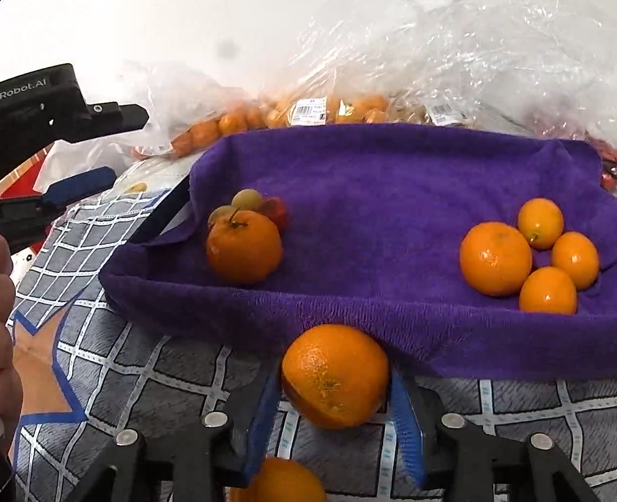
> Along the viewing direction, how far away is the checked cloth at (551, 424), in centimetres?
approximately 8.4 cm
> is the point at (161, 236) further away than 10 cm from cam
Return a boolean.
true
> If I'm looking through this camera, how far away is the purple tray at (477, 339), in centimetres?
approximately 10.0 cm
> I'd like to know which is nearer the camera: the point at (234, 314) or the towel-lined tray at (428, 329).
the towel-lined tray at (428, 329)
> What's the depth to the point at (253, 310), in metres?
approximately 0.123 m
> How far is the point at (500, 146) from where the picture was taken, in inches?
approximately 8.8 in
